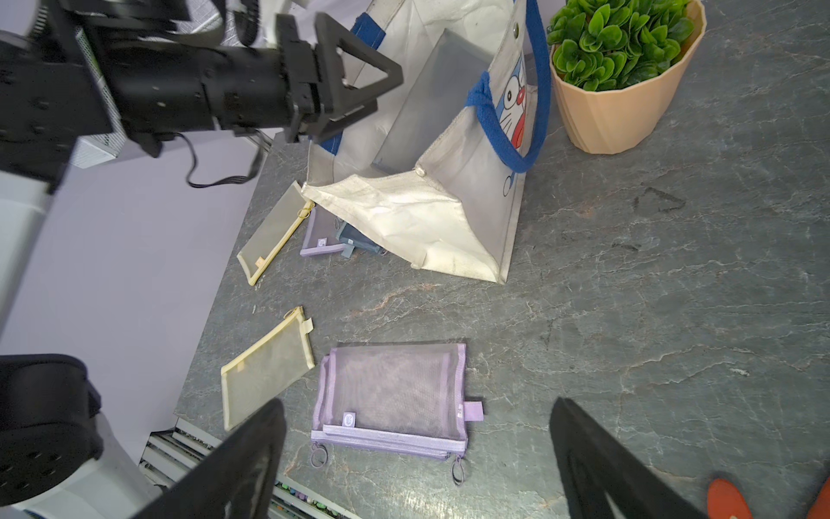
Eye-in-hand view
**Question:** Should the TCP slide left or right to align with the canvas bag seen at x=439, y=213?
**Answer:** Right

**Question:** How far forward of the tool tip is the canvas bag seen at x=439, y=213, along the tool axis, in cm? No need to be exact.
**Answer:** 22 centimeters

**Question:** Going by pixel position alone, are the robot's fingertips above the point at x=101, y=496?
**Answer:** Yes

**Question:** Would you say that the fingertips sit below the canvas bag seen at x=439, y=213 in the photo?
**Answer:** Yes

